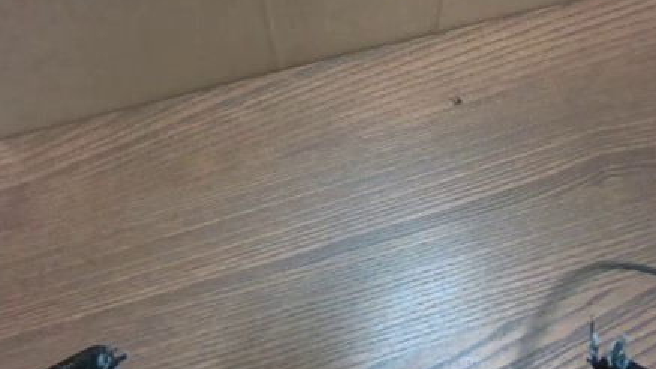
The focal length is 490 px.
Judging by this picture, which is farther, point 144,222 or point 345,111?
point 345,111

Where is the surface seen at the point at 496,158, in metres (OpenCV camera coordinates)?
(0.138, -0.021, 0.389)

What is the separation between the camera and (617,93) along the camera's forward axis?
1.330 feet

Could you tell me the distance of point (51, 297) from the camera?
368mm

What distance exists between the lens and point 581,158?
384mm

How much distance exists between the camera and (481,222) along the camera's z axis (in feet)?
1.211

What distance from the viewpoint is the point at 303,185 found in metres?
0.390

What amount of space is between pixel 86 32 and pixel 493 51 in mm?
324

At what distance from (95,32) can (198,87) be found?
9.4 centimetres

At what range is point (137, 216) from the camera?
0.388 m

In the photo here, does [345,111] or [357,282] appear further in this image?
[345,111]

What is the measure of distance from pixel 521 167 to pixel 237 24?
0.249 m

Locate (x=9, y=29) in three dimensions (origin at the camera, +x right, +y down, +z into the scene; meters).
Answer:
(-0.207, -0.101, 0.334)

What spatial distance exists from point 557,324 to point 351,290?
0.498ft

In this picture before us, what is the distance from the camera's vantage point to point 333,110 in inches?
16.33

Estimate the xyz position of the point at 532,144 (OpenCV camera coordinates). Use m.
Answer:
(0.169, -0.033, 0.392)

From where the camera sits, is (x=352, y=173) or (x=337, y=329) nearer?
(x=337, y=329)

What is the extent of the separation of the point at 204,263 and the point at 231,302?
3.7 centimetres

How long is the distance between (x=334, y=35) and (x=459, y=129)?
130 mm

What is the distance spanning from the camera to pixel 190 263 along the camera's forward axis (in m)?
0.371

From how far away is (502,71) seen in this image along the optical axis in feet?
1.379
